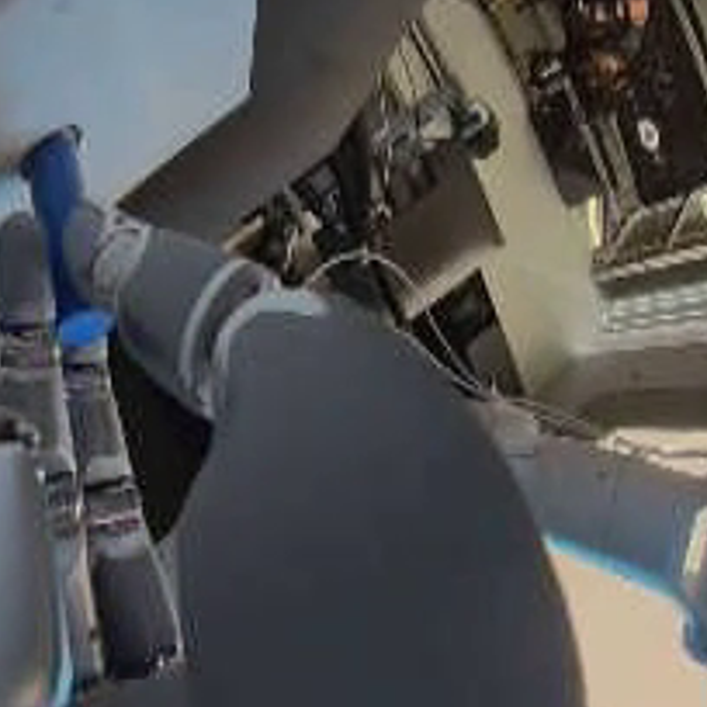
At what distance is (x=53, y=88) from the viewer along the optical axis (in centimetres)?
9.7

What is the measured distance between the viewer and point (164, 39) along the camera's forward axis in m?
0.126

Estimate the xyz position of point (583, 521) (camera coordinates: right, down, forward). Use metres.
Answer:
(0.229, 0.121, 0.431)

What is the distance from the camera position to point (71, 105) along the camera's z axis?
0.360 ft

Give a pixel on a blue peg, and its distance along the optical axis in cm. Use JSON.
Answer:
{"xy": [53, 192], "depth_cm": 10.4}

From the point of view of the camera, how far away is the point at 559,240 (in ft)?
10.729

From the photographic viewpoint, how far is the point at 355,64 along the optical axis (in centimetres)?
32.5

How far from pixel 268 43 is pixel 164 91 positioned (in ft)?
0.205

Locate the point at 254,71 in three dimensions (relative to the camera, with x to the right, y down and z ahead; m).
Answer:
(-0.041, -0.110, 0.210)

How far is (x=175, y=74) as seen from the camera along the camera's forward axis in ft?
0.489

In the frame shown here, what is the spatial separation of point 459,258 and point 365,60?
4.187 feet

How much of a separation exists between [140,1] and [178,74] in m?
0.051

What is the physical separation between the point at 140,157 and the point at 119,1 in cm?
9.7

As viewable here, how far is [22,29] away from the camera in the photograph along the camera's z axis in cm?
7.3

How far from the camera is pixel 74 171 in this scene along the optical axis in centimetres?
10.9
